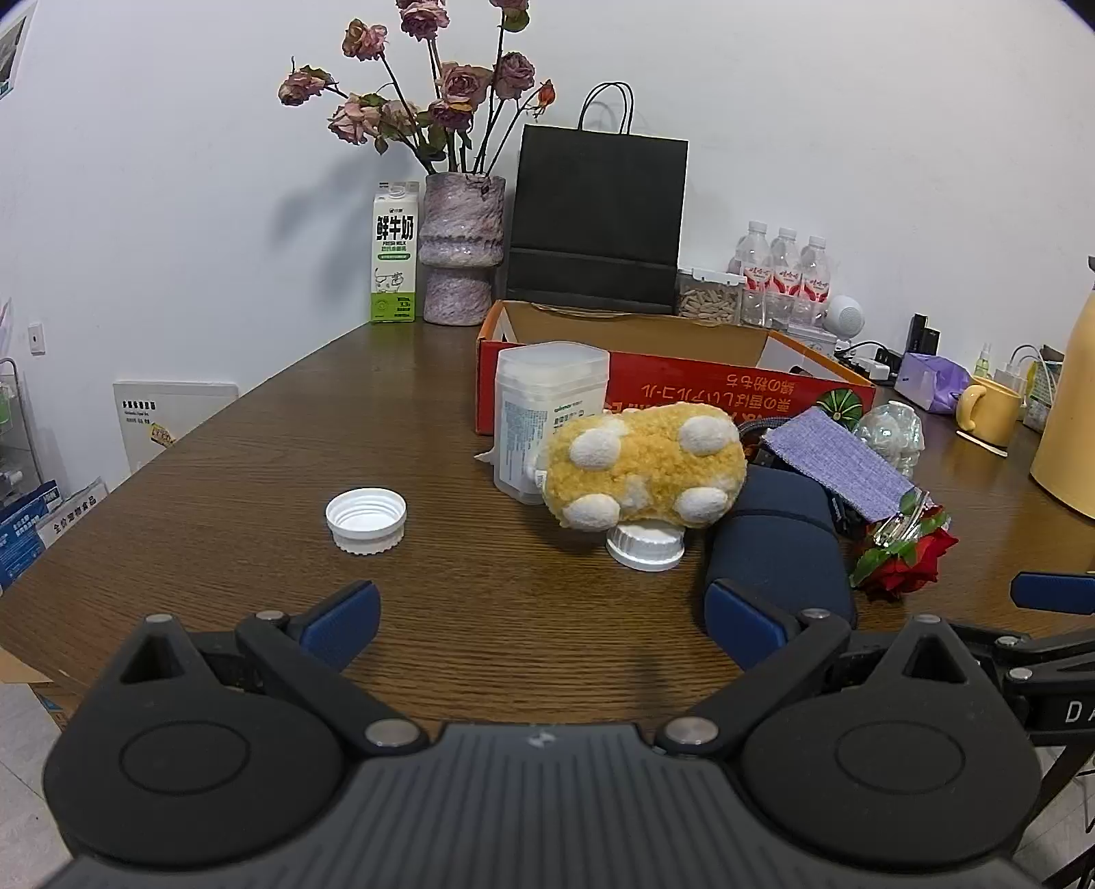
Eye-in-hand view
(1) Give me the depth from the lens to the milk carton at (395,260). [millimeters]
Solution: 741 millimeters
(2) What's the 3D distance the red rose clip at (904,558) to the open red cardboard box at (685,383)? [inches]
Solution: 7.8 inches
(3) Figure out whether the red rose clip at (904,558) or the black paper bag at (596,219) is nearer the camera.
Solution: the red rose clip
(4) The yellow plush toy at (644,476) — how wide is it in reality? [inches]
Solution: 2.1 inches
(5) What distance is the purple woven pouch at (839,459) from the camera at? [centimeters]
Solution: 31.2 centimeters
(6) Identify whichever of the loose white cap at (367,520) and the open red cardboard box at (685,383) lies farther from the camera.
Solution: the open red cardboard box
